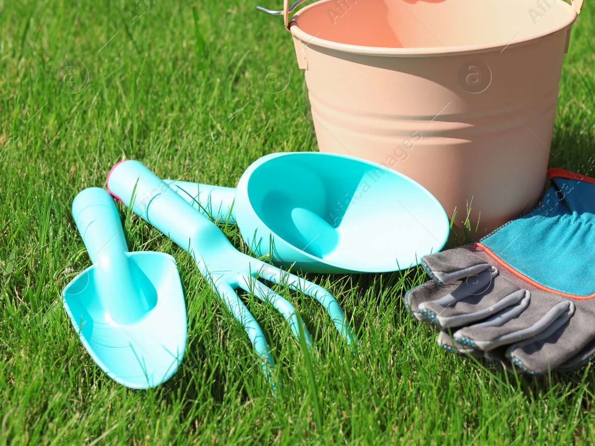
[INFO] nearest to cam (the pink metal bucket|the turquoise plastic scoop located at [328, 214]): the pink metal bucket
